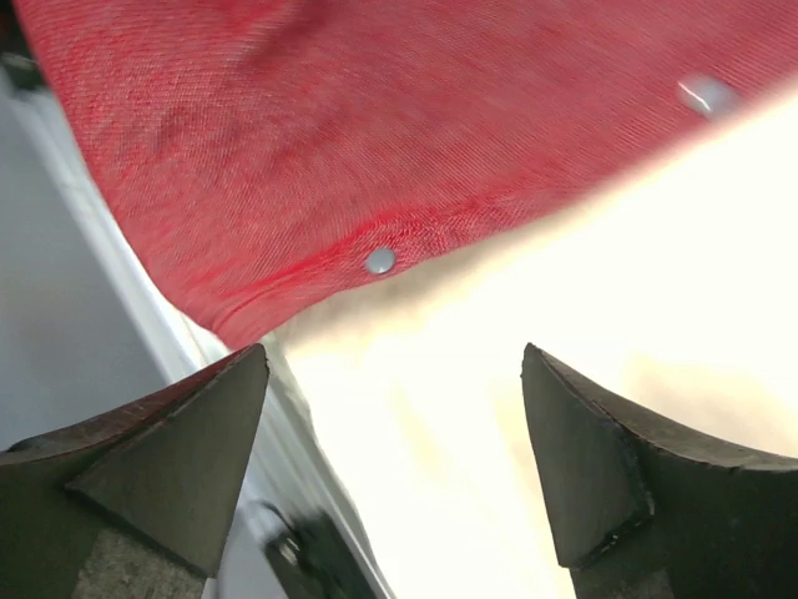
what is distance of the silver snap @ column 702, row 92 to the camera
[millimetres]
161 mm.
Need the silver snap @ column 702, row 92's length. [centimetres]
1.9 cm.
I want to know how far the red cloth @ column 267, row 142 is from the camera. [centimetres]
21.9 cm.
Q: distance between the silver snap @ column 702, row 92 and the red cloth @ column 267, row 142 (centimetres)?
17.1 cm.
